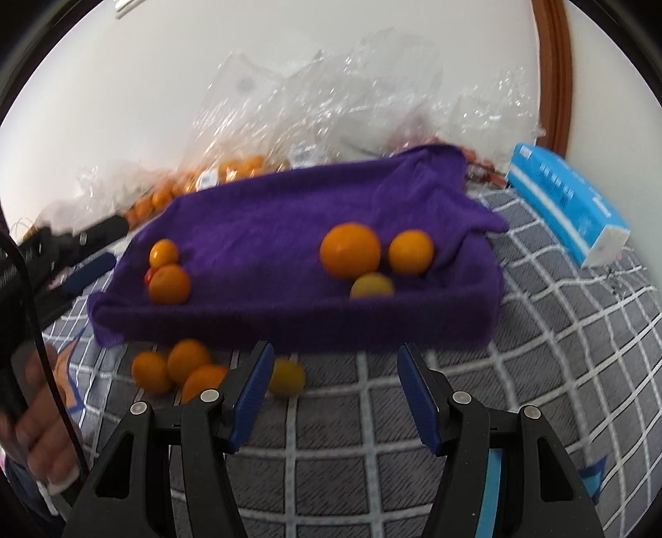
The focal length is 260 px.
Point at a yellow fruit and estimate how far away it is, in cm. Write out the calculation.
Pixel: (371, 286)
Edges: (352, 286), (392, 282)
Apparent size = √((392 - 352)² + (286 - 282)²) = 40 px
True size ≈ 2.5 cm
Depth = focal length × true size / apparent size = 260 × 2.5 / 40 = 16.2 cm
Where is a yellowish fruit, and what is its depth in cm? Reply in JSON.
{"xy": [288, 378], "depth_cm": 13.0}
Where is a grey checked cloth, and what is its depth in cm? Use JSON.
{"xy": [372, 418], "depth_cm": 12.1}
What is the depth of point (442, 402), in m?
0.071
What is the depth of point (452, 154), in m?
0.257
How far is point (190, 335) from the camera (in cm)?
15.5
